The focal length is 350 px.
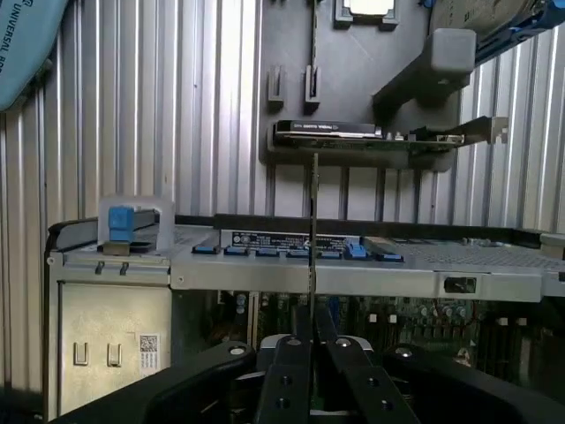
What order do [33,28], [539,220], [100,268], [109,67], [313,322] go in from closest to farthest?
[313,322], [100,268], [33,28], [109,67], [539,220]

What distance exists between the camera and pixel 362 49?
0.357 meters

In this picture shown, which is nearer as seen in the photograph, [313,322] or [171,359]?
[313,322]

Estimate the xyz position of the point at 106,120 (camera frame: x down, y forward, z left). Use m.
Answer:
(-0.099, 0.357, 0.182)

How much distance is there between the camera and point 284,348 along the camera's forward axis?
10.6 centimetres

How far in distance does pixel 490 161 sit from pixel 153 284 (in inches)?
14.37

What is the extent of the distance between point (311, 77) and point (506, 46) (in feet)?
0.531

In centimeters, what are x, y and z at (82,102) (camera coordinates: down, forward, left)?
(-11.7, 35.6, 20.6)

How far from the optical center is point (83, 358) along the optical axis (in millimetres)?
207

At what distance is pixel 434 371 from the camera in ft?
0.299

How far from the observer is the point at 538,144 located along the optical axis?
0.379 m

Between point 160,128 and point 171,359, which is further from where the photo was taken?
point 160,128

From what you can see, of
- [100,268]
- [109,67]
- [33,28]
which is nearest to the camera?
[100,268]

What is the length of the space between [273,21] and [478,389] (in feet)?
1.206

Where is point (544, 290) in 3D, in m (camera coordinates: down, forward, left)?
(0.049, 0.225, -0.172)

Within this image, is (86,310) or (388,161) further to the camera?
(388,161)

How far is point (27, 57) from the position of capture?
320mm

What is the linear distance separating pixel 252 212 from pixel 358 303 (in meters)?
0.147

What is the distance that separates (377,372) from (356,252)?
14.7 cm

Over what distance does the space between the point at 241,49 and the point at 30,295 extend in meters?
0.342

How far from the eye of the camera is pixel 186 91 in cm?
35.9

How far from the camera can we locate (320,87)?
1.173ft

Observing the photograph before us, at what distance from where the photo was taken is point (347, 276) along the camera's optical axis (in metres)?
0.205
